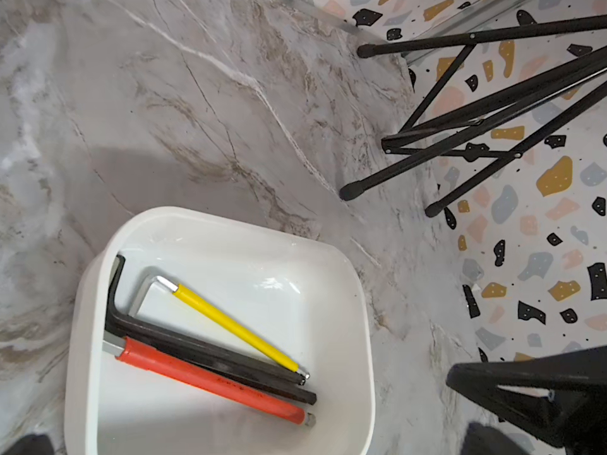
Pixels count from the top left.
Give me the direct distance from the spot at (x=314, y=445) to the spot at (x=450, y=325).
A. 76.9 cm
B. 52.2 cm
C. 113.4 cm
D. 35.4 cm
Answer:
D. 35.4 cm
Give me the direct distance from the spot at (x=52, y=74) to the spot at (x=210, y=19).
A. 9.9 cm
B. 17.6 cm
C. 5.5 cm
Answer:
B. 17.6 cm
Give me the direct distance from the spot at (x=263, y=32) to the spot at (x=602, y=262).
A. 59.3 cm
B. 27.0 cm
Answer:
A. 59.3 cm
In this picture, how far from the camera is the spot at (x=263, y=32)?
A. 98.4 cm
B. 45.3 cm
C. 213.3 cm
D. 462.7 cm
Answer:
B. 45.3 cm
Tell me how far into the scene the spot at (x=210, y=19) sits, measured from the camera.
A. 9.6 cm
B. 19.5 cm
C. 80.1 cm
D. 39.5 cm
Answer:
D. 39.5 cm
So how far away from us is the spot at (x=450, y=325) in this picture?
A. 20.3 cm
B. 66.0 cm
C. 36.6 cm
D. 119.1 cm
Answer:
B. 66.0 cm
